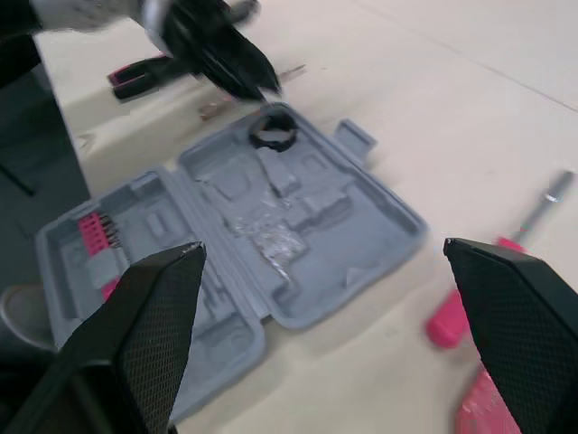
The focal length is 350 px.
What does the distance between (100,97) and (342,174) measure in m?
0.341

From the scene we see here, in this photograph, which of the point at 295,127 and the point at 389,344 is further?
the point at 295,127

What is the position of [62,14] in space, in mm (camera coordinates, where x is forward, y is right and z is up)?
(289, -188, 168)

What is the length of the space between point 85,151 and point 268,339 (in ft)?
0.991

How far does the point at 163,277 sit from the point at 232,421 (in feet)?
0.570

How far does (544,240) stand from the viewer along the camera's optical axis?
0.250m

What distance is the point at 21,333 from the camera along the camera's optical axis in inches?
11.54

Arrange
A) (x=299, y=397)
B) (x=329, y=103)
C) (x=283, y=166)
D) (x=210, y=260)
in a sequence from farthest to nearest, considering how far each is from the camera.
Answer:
(x=329, y=103)
(x=283, y=166)
(x=210, y=260)
(x=299, y=397)

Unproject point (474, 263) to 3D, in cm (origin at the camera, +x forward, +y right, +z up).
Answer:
(8.7, 4.5, -1.1)

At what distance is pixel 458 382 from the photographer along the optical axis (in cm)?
20.4

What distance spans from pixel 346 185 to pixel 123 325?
23.9 cm

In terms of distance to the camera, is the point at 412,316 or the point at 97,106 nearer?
the point at 412,316

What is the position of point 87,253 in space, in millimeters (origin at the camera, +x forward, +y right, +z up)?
(287, -166, -29)

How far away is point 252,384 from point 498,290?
178 millimetres

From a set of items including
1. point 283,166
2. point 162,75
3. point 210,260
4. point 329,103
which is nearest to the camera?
point 210,260

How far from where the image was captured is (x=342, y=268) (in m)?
0.243

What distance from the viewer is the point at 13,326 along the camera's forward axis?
292mm

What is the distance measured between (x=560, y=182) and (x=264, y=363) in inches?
10.50

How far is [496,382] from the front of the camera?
7.9cm

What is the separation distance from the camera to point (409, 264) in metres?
0.245

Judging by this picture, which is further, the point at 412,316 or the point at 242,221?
the point at 242,221

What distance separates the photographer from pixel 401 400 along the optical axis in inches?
7.98

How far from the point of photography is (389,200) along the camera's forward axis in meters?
0.262
